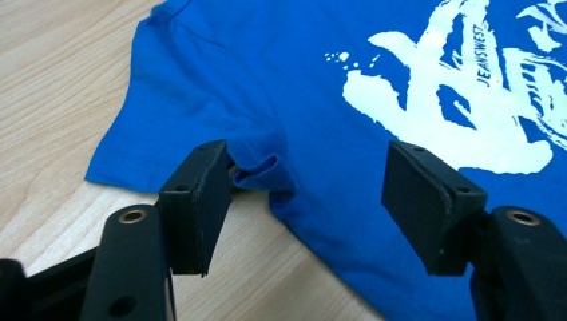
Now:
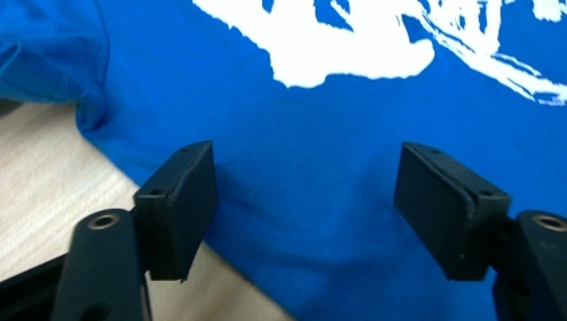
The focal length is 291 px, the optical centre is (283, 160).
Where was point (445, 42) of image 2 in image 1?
[560, 142]
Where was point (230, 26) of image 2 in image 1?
[375, 120]
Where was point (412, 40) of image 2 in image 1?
[530, 141]
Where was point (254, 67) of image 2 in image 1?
hidden
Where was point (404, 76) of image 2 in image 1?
[526, 173]
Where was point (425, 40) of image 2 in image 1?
[543, 141]
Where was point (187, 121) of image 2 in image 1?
[350, 201]
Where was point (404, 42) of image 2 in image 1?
[522, 141]
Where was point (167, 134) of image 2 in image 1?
[336, 211]
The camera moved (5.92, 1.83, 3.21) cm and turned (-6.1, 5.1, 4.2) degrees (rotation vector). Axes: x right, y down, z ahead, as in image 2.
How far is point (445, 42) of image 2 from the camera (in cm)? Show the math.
Same point in image 1: (560, 142)
Lens distortion: small
Corrected for the turn = (560, 142) rotated by (6.1, -5.1, -4.2) degrees = (515, 95)
Shift in x = 515 − 445 = 70 px
Pixels from centre = 515 − 283 = 232 px
Depth = (focal length × move right − pixels from centre × move ahead) / shift = (291 × 5.92 − 232 × 3.21) / 70 = (1722.72 − 744.72) / 70 = 978 / 70 = 14.0 cm
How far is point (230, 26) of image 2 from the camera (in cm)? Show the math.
Same point in image 1: (375, 120)
Lens distortion: small
Corrected for the turn = (375, 120) rotated by (6.1, -5.1, -4.2) degrees = (345, 83)
Shift in x = 345 − 230 = 115 px
Pixels from centre = 345 − 283 = 62 px
Depth = (focal length × move right − pixels from centre × move ahead) / shift = (291 × 5.92 − 62 × 3.21) / 115 = (1722.72 − 199.02) / 115 = 1523.7 / 115 = 13.2 cm
